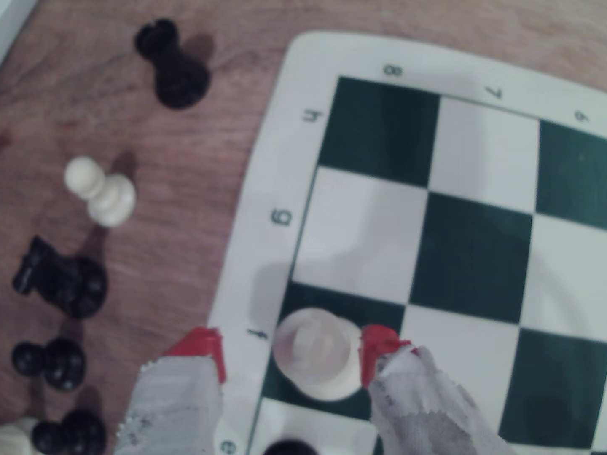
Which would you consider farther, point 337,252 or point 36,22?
point 36,22

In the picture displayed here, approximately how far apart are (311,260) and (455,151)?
6.1cm

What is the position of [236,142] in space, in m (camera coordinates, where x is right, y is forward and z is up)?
(-0.023, 0.177, 0.030)

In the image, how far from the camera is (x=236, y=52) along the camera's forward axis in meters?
0.189

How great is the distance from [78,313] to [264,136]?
0.291 feet

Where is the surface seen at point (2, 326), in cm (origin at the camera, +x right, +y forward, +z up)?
(-11.7, 16.6, -3.8)

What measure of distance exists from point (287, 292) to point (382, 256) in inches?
1.23

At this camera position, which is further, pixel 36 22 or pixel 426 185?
pixel 36 22

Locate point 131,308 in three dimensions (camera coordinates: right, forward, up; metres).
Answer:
(-0.057, 0.163, -0.027)

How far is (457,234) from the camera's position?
0.159 m

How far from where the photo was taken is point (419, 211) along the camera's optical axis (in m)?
0.162

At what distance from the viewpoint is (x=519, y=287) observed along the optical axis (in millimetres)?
152

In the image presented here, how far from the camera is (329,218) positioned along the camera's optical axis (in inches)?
6.48

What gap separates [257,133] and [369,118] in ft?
0.127

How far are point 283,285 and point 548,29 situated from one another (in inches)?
5.93

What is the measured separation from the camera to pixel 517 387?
142mm

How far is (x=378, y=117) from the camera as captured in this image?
0.174 m

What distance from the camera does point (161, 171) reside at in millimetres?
177

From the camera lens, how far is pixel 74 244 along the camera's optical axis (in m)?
0.172

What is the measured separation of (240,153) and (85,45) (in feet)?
0.326

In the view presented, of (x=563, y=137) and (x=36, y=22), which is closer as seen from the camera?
(x=563, y=137)
